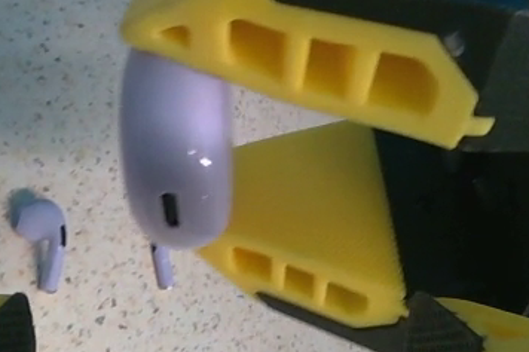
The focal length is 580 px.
the purple case seen at (176,143) measured width: 2.0 cm
range to the purple case seen at (176,143): 10.4 cm
